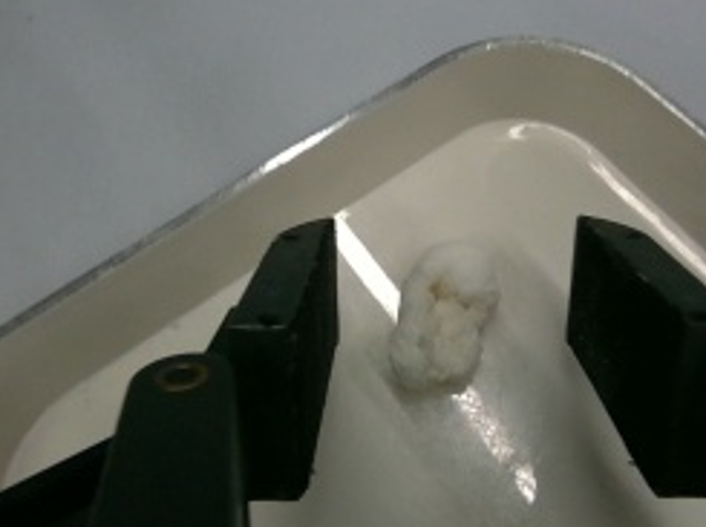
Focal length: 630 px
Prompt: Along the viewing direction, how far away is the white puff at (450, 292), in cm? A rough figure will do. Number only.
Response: 11

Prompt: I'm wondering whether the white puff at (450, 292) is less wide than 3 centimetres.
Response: Yes.

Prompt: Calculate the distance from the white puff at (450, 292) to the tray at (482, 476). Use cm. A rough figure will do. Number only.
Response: 3

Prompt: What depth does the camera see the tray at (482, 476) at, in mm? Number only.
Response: 105

